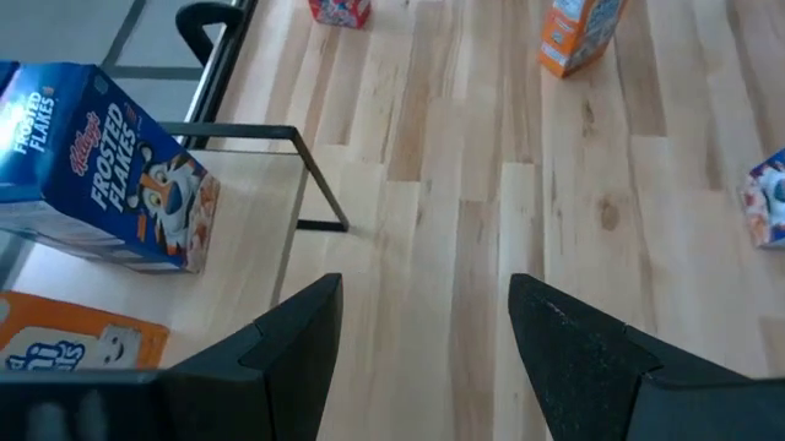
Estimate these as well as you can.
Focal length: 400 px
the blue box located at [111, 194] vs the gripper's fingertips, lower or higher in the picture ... higher
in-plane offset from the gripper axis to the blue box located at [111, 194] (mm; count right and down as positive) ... [-152, -2]
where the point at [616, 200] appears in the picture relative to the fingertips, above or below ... above
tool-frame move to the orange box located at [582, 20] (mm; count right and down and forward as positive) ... [+180, -114, +354]
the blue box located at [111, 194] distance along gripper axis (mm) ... 93
